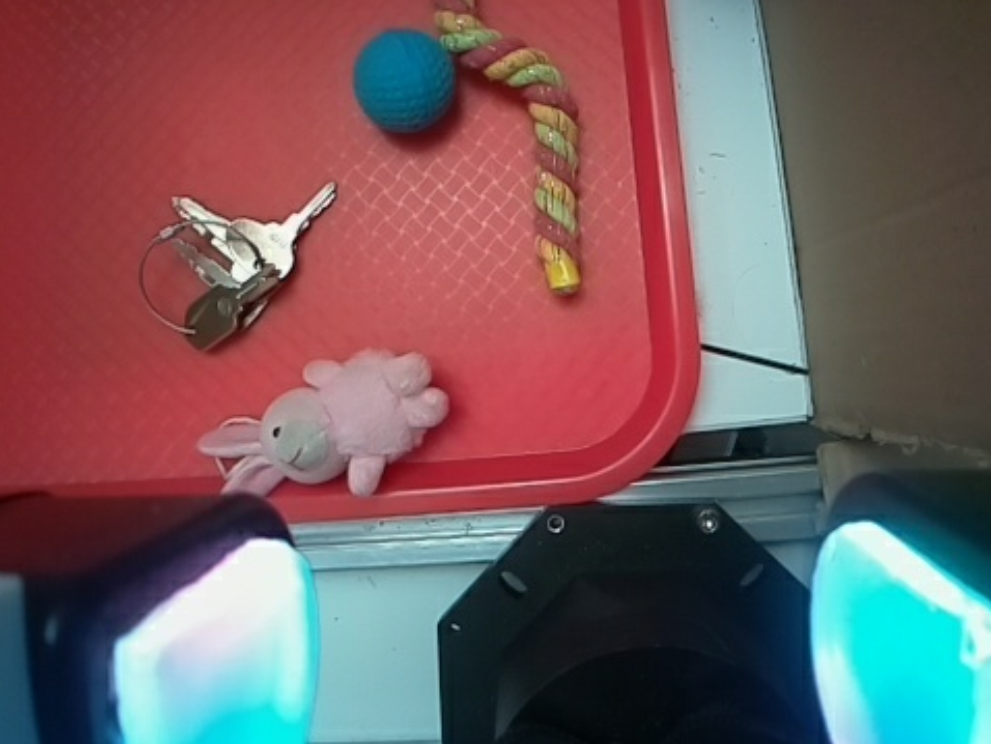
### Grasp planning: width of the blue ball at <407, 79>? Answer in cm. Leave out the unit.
4.0

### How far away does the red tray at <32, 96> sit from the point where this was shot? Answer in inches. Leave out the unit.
12.0

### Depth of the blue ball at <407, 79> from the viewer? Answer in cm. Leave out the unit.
26.5

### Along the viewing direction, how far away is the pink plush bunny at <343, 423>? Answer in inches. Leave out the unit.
10.5

